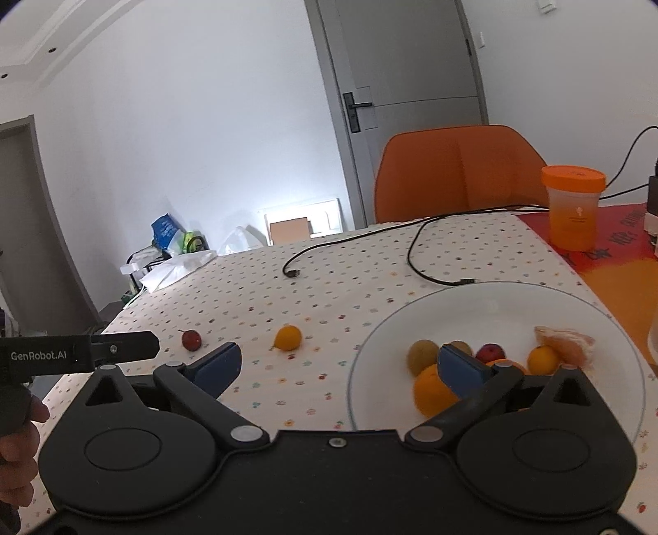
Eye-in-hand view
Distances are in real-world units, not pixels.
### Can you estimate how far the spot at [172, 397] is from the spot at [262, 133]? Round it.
Approximately 1.8 m.

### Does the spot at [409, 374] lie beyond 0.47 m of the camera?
No.

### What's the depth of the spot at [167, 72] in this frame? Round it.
Approximately 1.4 m.

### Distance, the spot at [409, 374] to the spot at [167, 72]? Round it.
Approximately 2.1 m.

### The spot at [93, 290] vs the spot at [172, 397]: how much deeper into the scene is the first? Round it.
Approximately 2.2 m.

